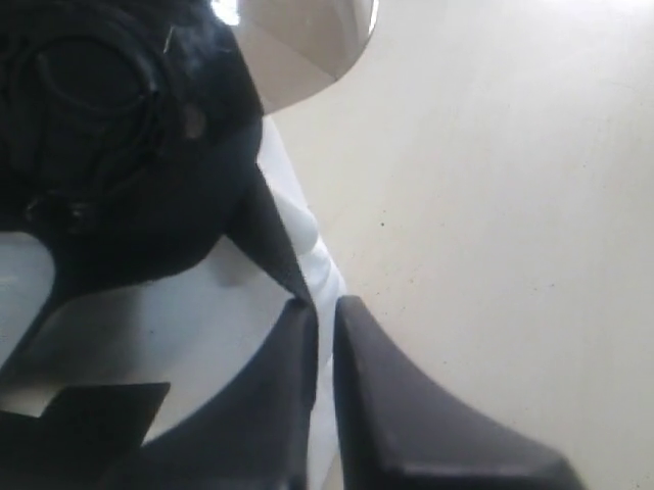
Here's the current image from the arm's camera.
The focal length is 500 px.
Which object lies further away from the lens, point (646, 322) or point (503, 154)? I think point (503, 154).
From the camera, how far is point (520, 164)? 42.9 centimetres from the camera.
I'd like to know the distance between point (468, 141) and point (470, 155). Around 1.7 centimetres, point to point.
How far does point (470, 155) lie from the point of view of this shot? 45.2 centimetres or so.
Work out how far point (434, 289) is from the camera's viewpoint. 38.6 centimetres, roughly.
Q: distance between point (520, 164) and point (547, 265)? Roughly 9.9 centimetres.
